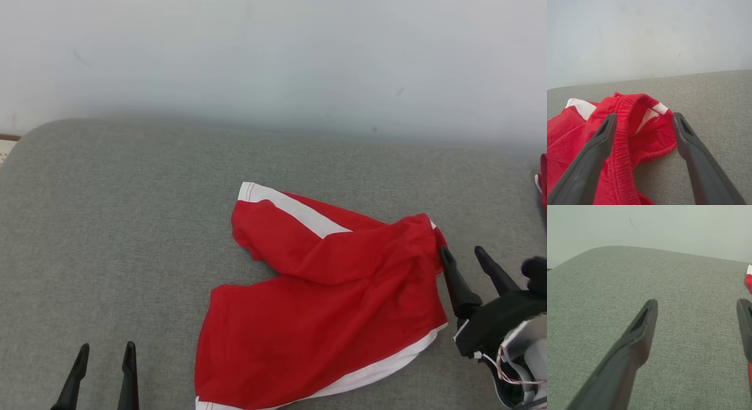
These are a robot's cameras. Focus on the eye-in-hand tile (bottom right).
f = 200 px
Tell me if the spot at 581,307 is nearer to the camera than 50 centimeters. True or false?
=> True
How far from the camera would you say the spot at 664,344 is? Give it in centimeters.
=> 23.0
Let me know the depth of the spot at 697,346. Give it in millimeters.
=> 223
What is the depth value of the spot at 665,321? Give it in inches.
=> 10.1
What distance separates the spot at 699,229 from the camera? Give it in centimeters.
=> 56.8
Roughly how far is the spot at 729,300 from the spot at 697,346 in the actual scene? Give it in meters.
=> 0.099
